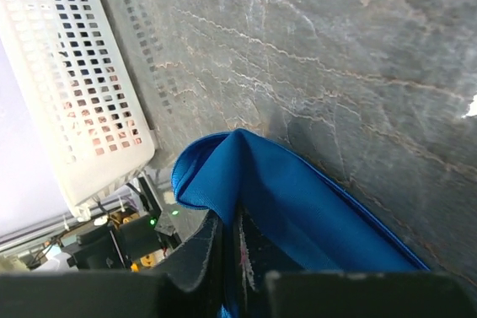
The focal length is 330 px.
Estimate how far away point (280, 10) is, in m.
0.114
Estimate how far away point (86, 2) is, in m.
0.360
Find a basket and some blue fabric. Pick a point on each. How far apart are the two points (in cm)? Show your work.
Basket: pixel (56, 34), depth ≈ 33.1 cm
Blue fabric: pixel (297, 207), depth ≈ 12.3 cm
Gap across the image ≈ 25.2 cm
Depth gap = 33.1 − 12.3 = 20.8 cm
Distance = √(gap across the image² + depth gap²) = √(25.2² + 20.8²) = 32.7 cm
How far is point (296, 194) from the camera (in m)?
0.124
